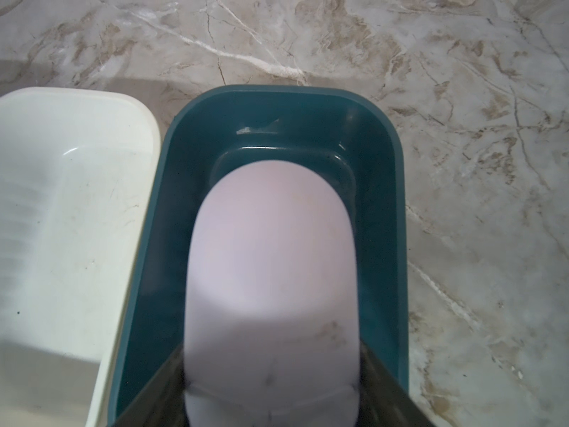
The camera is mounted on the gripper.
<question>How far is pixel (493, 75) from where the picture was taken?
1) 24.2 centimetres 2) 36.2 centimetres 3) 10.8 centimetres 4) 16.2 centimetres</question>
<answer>1) 24.2 centimetres</answer>
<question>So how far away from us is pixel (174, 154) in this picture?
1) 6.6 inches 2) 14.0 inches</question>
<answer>1) 6.6 inches</answer>
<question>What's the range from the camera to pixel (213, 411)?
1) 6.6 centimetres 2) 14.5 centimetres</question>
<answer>1) 6.6 centimetres</answer>
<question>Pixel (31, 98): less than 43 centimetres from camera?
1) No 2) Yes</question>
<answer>2) Yes</answer>
